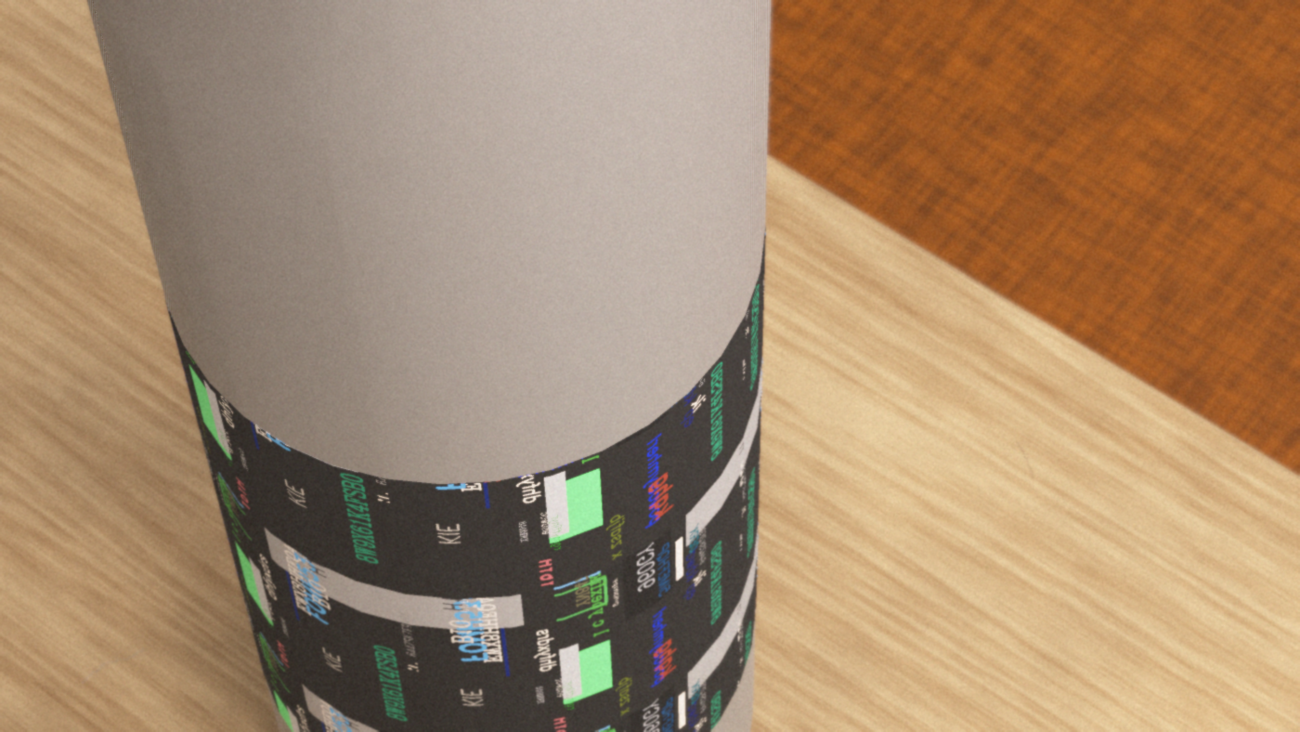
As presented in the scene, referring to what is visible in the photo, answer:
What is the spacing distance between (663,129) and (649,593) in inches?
4.40

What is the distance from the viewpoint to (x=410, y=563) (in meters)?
0.45

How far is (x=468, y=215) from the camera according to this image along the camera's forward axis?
37.5cm

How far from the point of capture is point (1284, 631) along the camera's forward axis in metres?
0.59

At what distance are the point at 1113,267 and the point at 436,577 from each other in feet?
3.12

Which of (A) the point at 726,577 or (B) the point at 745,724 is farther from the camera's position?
(B) the point at 745,724

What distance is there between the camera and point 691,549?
472 millimetres

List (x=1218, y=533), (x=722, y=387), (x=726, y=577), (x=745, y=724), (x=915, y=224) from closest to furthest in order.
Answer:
(x=722, y=387), (x=726, y=577), (x=745, y=724), (x=1218, y=533), (x=915, y=224)

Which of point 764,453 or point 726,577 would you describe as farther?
point 764,453

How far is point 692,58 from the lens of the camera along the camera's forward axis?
14.71 inches

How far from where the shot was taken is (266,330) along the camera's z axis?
0.41 metres

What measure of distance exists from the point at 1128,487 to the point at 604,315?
227mm

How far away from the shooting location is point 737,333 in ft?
1.45

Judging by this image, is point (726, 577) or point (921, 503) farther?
point (921, 503)

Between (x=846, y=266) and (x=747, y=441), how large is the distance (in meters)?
0.17

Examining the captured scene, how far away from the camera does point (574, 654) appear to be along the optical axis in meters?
0.47

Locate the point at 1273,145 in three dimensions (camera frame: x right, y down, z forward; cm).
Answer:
(28.2, -10.0, 140.3)

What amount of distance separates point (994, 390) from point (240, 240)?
0.846 feet

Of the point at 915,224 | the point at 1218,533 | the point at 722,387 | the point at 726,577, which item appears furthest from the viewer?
the point at 915,224

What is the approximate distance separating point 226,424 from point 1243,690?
0.740 feet

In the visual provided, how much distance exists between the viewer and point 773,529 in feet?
1.97

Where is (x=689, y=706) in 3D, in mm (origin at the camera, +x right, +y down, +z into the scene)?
(7, 56, 515)

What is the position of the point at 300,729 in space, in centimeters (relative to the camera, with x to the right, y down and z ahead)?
(-5.9, 6.2, 52.6)
